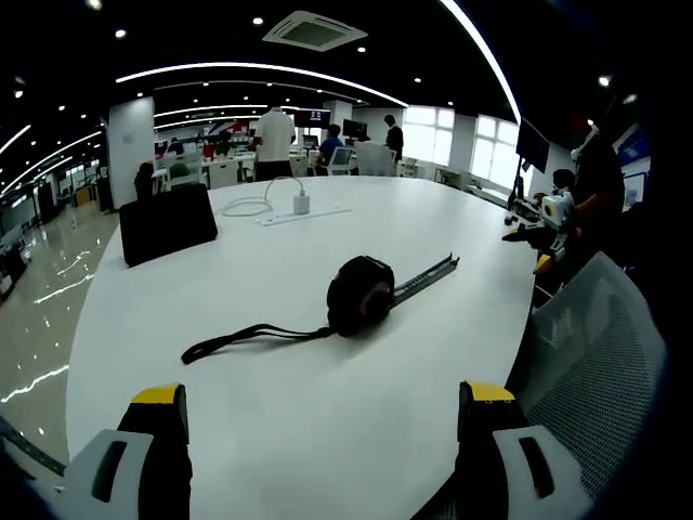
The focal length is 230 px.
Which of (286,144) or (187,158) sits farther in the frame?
(286,144)

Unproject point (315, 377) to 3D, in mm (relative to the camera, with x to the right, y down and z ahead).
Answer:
(-18, 105, 221)

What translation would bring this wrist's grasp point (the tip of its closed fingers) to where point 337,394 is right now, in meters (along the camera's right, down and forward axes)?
(0.001, 0.059, 0.089)

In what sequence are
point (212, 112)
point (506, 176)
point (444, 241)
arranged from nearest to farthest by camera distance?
point (444, 241), point (506, 176), point (212, 112)

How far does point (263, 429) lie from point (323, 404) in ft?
0.20

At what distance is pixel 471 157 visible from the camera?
4.25 m

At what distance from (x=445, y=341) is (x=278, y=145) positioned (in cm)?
344.8

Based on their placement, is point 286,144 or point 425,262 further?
point 286,144

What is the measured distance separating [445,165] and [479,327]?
19.855 ft

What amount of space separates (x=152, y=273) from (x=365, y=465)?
0.45m

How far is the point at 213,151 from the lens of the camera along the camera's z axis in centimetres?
322.1

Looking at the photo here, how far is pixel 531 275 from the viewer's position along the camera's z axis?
45.6cm

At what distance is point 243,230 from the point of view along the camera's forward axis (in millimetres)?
525

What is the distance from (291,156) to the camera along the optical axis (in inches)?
134.22

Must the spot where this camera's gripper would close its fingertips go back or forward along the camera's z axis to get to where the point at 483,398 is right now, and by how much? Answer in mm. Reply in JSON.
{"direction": "back", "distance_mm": 44}

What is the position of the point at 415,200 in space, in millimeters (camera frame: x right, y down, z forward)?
(372, -336, 955)

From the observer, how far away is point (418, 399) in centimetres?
20.1

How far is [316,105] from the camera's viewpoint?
18.934 ft

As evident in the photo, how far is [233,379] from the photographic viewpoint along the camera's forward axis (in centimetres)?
20.5

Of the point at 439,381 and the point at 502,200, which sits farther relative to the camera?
the point at 502,200

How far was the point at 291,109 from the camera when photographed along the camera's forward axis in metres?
5.48

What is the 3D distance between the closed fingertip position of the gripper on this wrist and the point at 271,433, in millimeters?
110

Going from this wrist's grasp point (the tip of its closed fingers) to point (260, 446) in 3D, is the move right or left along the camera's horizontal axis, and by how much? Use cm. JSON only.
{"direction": "left", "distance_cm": 6.6}

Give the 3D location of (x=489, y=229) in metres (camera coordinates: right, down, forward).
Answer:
(0.634, -0.187, 0.759)

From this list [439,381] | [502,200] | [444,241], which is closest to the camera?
[439,381]

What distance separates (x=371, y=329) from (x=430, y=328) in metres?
0.08

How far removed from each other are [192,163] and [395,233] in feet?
10.04
